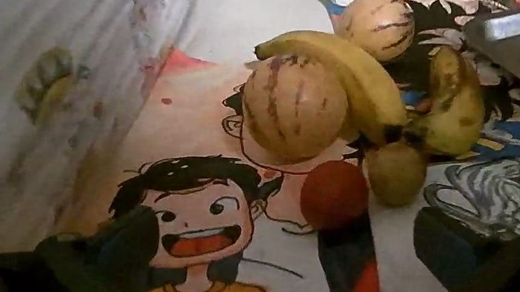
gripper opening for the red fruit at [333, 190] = 3.0cm
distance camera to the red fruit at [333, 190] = 18.1cm
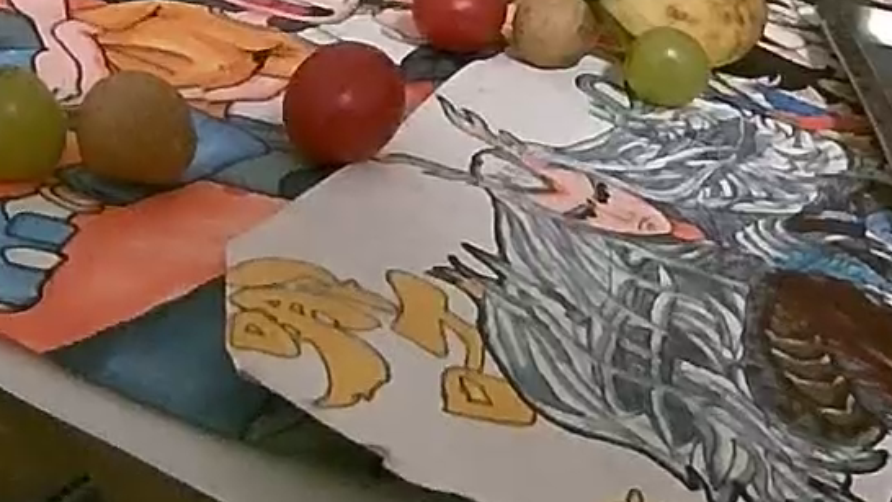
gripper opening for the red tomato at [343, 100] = 2.8cm
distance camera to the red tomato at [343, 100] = 29.1cm
